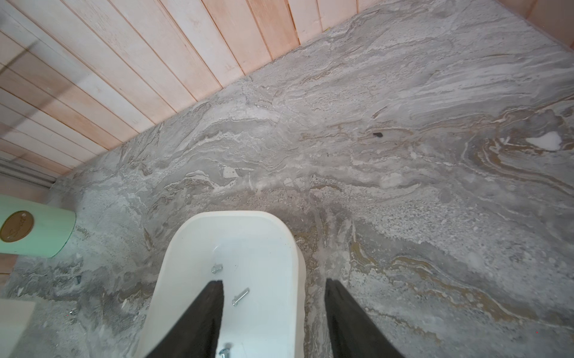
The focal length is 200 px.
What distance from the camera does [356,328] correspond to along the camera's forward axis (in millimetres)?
64

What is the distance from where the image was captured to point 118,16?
1.231 ft

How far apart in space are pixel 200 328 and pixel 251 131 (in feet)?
1.063

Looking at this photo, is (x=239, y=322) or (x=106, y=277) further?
(x=106, y=277)

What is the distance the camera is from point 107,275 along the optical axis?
1.221ft

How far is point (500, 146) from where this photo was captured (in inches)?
8.04

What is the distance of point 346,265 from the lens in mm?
218

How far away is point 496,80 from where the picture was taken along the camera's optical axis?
23.0 cm

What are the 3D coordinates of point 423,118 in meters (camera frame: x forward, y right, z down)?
(0.248, 0.183, -0.067)

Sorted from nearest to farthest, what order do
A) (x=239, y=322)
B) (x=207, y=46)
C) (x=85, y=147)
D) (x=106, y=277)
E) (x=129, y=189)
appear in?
(x=239, y=322) → (x=106, y=277) → (x=207, y=46) → (x=129, y=189) → (x=85, y=147)

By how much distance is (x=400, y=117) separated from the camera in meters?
0.260

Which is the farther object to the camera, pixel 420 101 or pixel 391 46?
pixel 391 46

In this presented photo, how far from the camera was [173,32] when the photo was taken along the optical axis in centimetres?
40.2

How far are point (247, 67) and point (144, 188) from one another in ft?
1.122

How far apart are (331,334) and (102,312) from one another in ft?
1.422

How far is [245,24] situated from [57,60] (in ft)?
1.344

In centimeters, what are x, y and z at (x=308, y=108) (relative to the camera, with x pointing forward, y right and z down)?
(33.2, 5.5, -10.5)

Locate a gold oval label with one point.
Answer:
(17,226)
